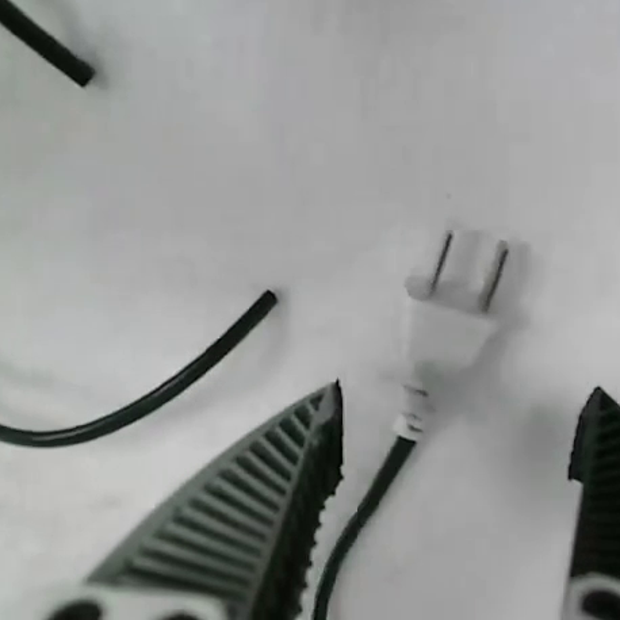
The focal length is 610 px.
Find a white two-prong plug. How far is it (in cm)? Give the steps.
Position in the image: (450, 321)
Opposite edges: (407, 332), (484, 344)
Apparent span = √((484 − 407)² + (344 − 332)²) = 78 px
Actual span ≈ 1.9 cm
Depth = focal length × actual span ÷ apparent span = 610 × 1.9 ÷ 78 = 14.9 cm
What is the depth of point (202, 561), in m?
0.084
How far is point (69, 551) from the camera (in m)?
0.192
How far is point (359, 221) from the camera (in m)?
0.139
